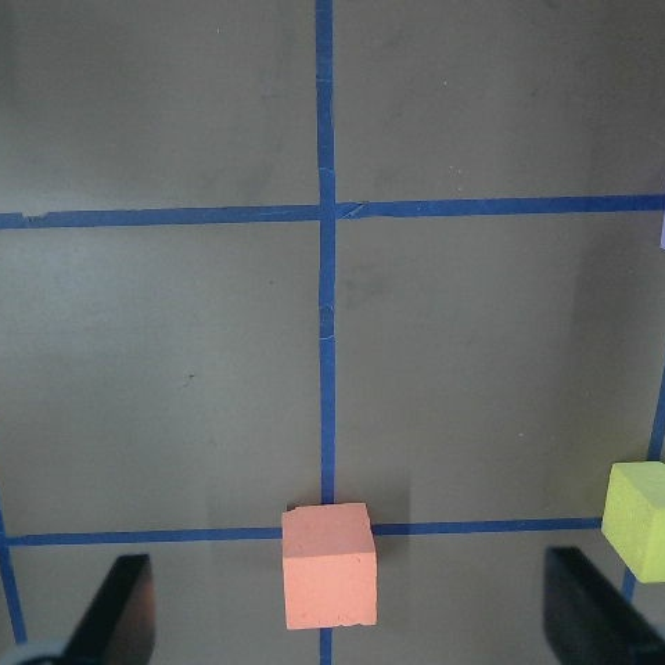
1. Quick sanity check: is the block located at (329, 554) closer than 50 cm to the end effector tips? Return JSON.
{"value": true}
